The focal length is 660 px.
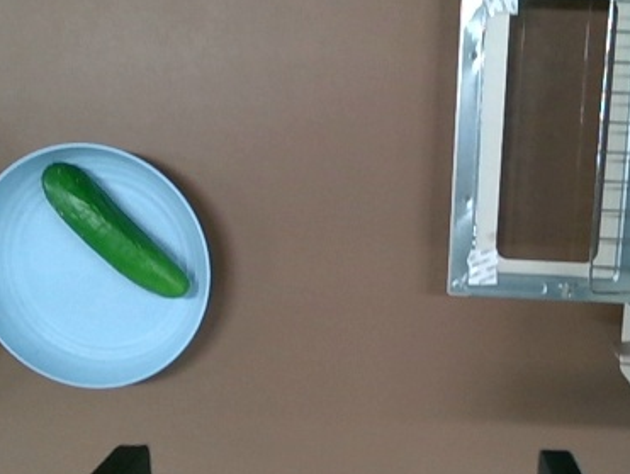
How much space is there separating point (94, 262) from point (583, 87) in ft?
1.566

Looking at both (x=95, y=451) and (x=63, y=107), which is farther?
(x=95, y=451)

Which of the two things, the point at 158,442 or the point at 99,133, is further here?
the point at 158,442

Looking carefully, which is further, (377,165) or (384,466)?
(384,466)

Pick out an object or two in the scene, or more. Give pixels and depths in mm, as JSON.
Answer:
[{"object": "cucumber", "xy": [112, 230], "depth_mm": 598}, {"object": "plate", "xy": [19, 301], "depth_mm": 653}]

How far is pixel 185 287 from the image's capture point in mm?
609

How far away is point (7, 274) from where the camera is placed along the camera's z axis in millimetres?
649

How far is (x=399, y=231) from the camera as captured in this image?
60.1cm

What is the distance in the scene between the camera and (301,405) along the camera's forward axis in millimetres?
641

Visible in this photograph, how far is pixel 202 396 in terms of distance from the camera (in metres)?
0.655

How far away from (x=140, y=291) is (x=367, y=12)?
33.1 centimetres

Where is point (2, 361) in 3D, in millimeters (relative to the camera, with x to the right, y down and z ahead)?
(-302, 121, 681)

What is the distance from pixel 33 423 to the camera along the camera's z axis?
27.04 inches

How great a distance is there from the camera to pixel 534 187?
57.7cm

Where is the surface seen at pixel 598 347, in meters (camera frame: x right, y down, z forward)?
(0.266, 0.104, 0.588)

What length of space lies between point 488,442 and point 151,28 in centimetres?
49.7

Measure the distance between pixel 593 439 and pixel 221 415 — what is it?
1.182ft

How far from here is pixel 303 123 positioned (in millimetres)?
598
